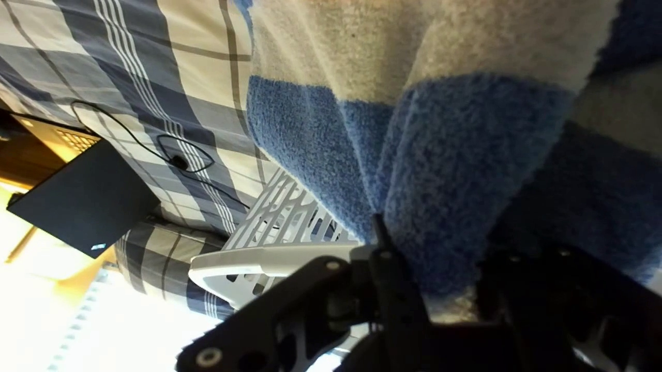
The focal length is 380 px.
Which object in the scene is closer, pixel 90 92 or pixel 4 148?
pixel 90 92

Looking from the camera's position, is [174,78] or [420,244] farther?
[174,78]

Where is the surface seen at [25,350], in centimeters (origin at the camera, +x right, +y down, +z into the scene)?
(-114.3, 60.1, 140.7)

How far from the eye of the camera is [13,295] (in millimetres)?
1455

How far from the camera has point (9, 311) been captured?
4.714ft

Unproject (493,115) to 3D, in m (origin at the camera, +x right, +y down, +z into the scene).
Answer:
(0.042, -0.019, 0.101)

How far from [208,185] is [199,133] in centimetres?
22.2

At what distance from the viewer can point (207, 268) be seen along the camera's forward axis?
45.6 centimetres

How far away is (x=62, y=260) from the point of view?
1.537m

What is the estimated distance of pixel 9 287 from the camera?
1.458 metres

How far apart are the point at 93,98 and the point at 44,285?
1248 mm

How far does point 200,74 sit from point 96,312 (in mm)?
1415

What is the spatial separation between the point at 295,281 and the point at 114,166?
91.2cm

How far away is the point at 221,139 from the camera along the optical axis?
0.652 meters

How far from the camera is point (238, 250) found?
1.379 ft

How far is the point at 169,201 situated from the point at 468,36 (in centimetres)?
104.7

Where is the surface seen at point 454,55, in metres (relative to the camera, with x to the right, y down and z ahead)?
(0.033, -0.036, 0.103)

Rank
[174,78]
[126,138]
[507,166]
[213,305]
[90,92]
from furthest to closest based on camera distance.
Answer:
[213,305]
[126,138]
[90,92]
[174,78]
[507,166]

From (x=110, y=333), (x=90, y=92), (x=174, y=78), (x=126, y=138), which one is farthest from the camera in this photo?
(x=110, y=333)

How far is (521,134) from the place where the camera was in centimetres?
10.2

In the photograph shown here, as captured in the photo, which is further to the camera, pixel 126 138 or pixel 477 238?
pixel 126 138

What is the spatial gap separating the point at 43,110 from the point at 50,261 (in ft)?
3.450

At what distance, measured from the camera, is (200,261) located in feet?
1.553
